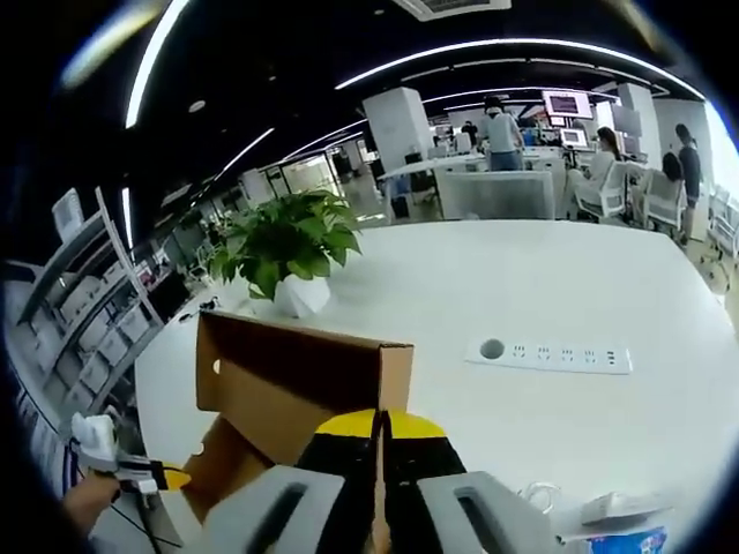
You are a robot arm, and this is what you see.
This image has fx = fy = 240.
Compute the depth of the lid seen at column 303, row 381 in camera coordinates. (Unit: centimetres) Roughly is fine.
about 19 cm
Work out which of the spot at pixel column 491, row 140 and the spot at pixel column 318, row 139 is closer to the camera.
the spot at pixel column 491, row 140
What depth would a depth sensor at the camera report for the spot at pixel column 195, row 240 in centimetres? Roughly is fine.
about 468 cm
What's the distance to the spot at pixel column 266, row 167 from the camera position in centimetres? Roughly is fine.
about 505 cm
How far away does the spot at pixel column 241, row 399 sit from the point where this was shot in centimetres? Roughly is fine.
about 23 cm
